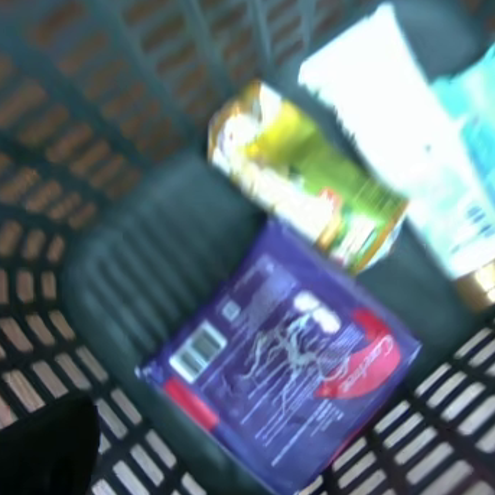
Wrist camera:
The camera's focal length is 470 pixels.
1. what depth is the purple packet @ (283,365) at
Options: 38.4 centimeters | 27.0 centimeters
27.0 centimeters
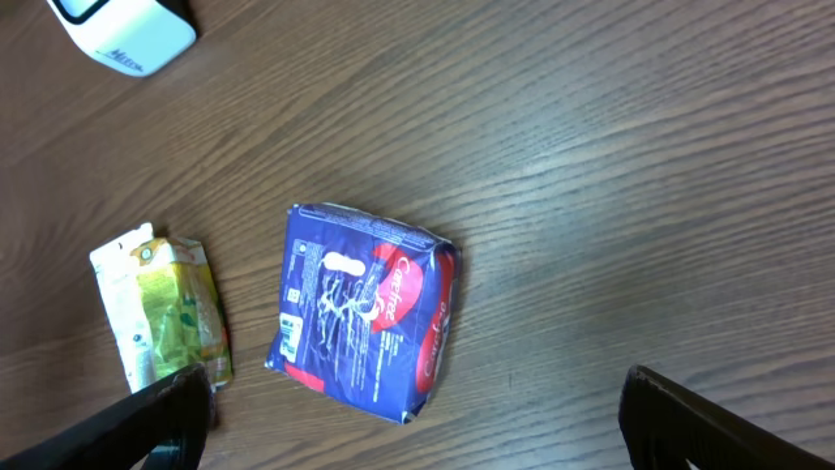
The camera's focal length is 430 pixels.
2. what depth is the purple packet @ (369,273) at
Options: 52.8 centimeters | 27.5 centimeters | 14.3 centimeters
27.5 centimeters
